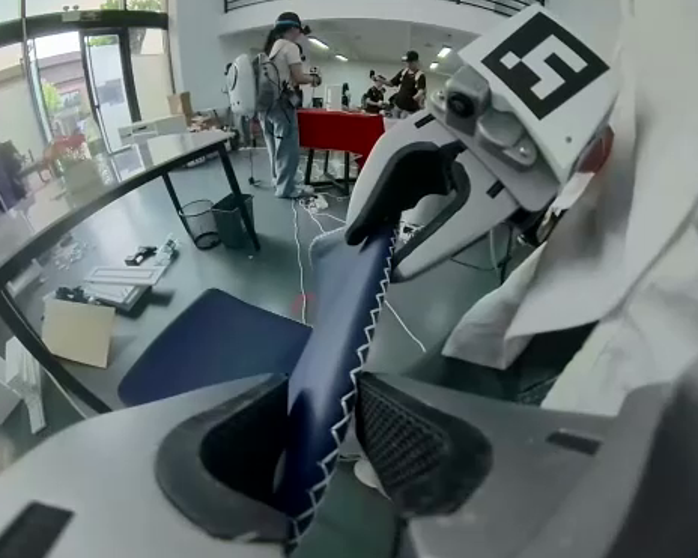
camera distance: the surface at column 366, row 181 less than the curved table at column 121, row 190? Yes.
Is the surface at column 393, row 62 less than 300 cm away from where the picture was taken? No.
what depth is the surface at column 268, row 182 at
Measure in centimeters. About 227.1 cm.
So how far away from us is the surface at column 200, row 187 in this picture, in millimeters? About 2152 mm.
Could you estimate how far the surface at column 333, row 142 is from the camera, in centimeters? About 173.9 cm.
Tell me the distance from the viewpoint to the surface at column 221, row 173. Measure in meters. About 2.457 m.
